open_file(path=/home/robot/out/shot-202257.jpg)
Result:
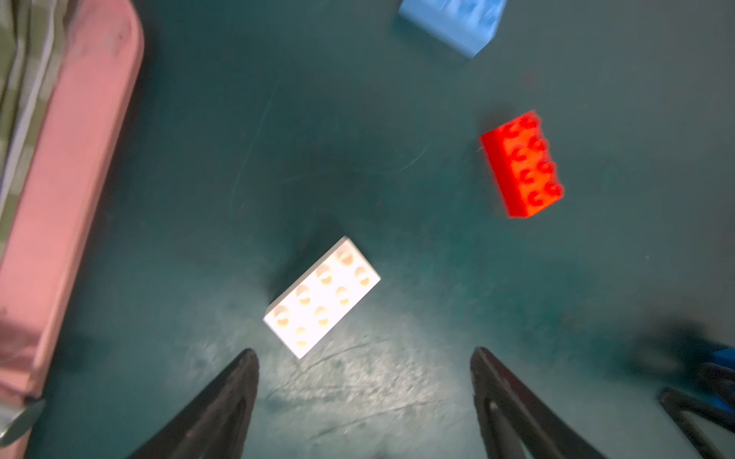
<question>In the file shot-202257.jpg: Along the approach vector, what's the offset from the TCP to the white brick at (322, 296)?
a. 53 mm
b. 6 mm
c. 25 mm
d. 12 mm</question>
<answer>a</answer>
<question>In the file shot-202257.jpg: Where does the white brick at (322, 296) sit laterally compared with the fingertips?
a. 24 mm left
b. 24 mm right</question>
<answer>a</answer>
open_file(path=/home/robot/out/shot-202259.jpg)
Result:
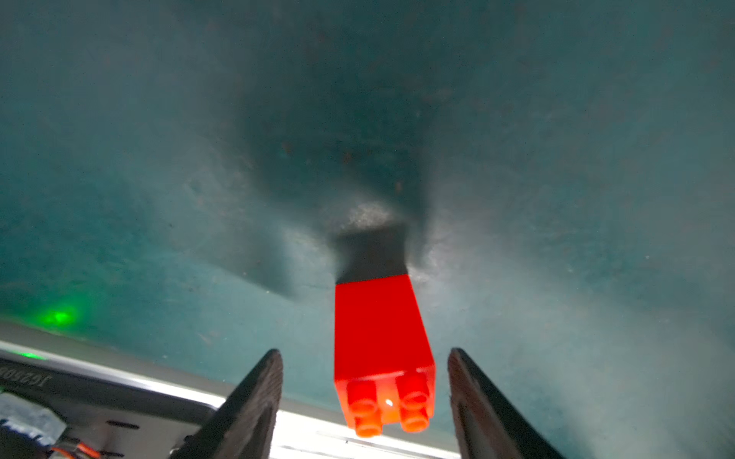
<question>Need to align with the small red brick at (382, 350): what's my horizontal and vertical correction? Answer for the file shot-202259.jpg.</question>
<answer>6 mm right, 14 mm up.</answer>
